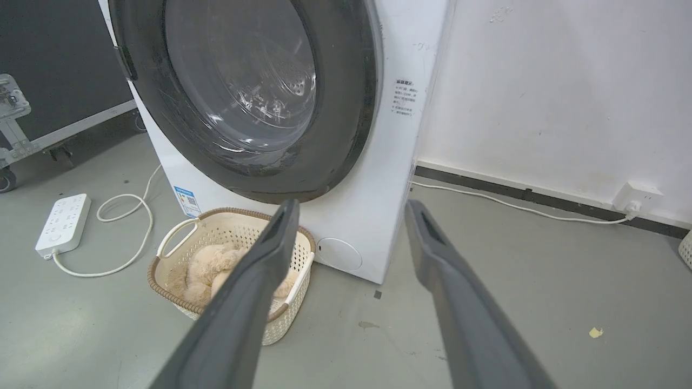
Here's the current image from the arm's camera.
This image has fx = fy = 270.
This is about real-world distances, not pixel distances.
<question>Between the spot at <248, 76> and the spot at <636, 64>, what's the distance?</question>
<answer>Roughly 937 mm</answer>
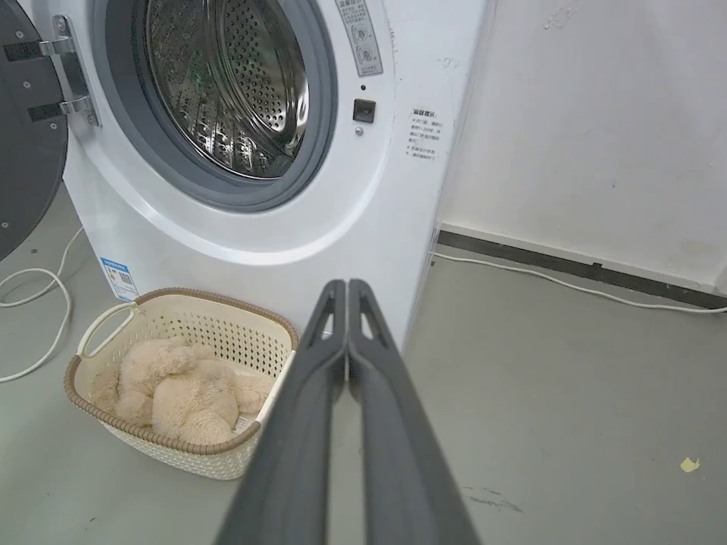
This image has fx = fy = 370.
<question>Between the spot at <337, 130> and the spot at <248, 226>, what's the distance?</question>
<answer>Roughly 208 mm</answer>
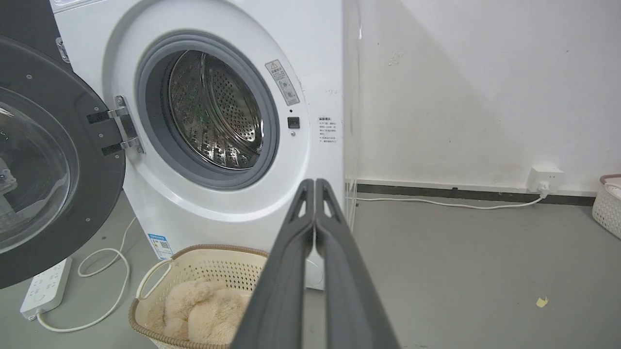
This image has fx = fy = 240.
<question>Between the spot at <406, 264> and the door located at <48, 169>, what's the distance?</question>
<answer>Roughly 902 mm</answer>
